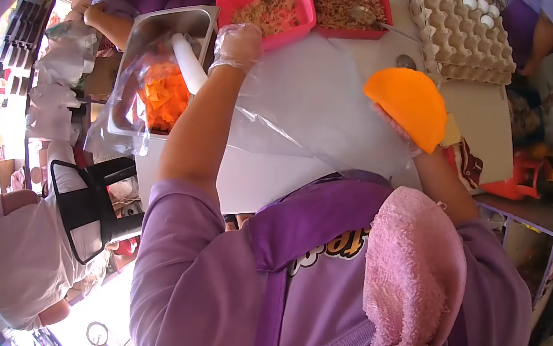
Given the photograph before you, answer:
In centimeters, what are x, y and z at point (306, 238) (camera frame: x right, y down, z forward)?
(2.6, 5.8, 19.9)

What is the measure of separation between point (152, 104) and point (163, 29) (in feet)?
0.88

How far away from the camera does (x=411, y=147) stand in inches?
15.44

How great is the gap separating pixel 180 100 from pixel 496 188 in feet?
4.39

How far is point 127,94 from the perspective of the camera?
43.5 cm

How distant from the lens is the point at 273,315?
15.4 cm

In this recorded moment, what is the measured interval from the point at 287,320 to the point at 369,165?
1.349 ft

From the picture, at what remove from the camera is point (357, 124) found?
507 mm

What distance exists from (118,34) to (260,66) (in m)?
0.52

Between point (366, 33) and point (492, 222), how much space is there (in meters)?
1.35

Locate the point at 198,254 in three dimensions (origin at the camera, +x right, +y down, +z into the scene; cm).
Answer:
(-8.1, 8.1, 21.4)

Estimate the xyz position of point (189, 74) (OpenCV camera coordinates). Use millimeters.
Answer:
(-164, -180, 380)

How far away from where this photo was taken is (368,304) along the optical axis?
110mm

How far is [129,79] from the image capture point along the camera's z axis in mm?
420

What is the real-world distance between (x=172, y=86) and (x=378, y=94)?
43.3 centimetres

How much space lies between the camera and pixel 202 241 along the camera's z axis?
0.759 feet

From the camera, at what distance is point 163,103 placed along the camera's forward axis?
440mm

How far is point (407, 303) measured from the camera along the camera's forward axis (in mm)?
87
